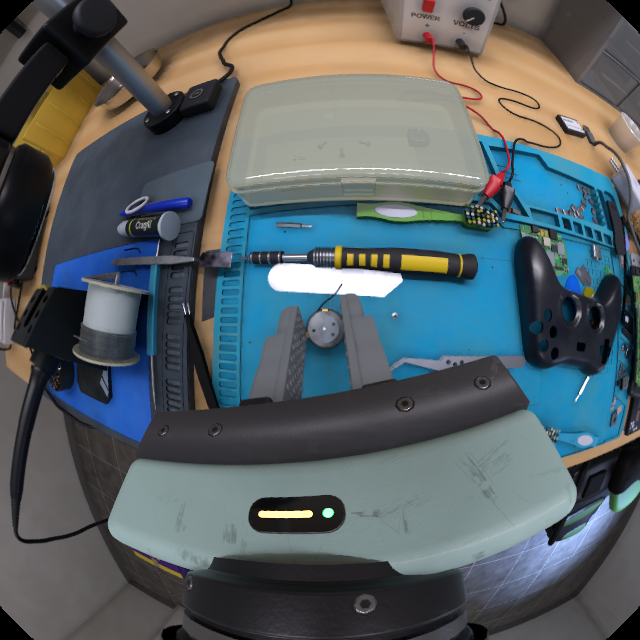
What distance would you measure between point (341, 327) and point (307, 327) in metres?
0.021

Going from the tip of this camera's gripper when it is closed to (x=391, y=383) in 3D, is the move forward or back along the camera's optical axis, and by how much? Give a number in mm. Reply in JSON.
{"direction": "back", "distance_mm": 89}

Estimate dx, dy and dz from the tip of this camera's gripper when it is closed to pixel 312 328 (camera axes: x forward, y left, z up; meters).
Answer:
(0.001, 0.006, -0.008)

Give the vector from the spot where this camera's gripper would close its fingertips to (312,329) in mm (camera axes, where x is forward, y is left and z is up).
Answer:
(1, 6, -9)

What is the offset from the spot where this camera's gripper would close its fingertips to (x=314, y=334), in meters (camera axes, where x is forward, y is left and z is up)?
(0.001, 0.005, -0.012)

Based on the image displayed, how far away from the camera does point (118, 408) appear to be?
0.200m

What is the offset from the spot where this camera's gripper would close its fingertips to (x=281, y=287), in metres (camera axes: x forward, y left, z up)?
(0.035, 0.030, 0.021)

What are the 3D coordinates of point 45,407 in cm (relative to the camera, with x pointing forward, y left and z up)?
(95.8, 185.4, -59.1)

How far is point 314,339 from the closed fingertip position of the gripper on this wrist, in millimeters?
16

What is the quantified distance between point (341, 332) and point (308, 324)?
2.0cm

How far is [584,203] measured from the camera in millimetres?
147

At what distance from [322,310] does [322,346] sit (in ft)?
0.071

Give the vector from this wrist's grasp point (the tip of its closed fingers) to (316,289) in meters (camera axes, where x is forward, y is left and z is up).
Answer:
(0.031, 0.004, 0.018)

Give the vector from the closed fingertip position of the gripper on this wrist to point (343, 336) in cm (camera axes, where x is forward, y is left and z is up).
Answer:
(0.0, -1.2, -1.3)

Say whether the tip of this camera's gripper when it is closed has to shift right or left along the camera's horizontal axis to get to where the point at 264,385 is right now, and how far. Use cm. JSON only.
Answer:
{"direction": "left", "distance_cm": 2.2}

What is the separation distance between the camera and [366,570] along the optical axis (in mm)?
26

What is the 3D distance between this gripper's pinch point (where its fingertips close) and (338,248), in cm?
4.9

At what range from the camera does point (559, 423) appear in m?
0.150

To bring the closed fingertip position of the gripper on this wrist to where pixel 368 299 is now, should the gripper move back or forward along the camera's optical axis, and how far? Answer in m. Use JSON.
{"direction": "forward", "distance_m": 0.026}

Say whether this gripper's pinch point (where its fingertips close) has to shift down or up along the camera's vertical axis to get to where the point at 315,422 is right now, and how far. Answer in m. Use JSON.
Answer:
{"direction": "down", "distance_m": 0.028}
